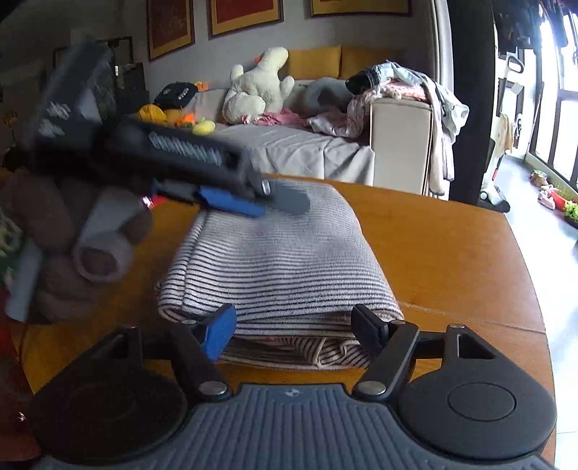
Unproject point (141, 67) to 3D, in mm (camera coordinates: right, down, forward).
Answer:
(-1640, -1932, 2081)

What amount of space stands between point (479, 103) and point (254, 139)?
3.947 ft

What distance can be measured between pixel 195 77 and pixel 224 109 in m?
0.723

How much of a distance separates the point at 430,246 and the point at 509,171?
10.499ft

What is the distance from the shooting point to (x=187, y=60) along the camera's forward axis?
189.2cm

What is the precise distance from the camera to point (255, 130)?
4.300 feet

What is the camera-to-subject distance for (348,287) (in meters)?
0.159

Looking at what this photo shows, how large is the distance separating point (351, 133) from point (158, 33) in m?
2.437

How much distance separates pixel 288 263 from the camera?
0.181 metres

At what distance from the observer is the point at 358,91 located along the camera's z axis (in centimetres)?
95.4

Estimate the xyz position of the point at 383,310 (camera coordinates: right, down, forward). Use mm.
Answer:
(52, 37, 145)

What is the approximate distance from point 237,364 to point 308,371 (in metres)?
0.053

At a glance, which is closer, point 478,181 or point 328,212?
point 328,212

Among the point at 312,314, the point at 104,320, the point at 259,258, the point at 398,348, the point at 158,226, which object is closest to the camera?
the point at 398,348

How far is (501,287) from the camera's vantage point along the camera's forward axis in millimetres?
227

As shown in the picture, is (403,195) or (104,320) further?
(403,195)

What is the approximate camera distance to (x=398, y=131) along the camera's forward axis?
87.8 centimetres

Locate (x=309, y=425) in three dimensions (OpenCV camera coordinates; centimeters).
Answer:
(0.3, 3.5, 4.5)

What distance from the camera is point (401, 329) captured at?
8.6 centimetres

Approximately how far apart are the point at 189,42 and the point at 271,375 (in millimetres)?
2686

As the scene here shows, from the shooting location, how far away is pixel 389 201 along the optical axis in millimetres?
401

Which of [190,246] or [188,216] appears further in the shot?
[188,216]

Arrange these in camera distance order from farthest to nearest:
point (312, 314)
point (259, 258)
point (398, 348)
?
point (259, 258) > point (312, 314) > point (398, 348)
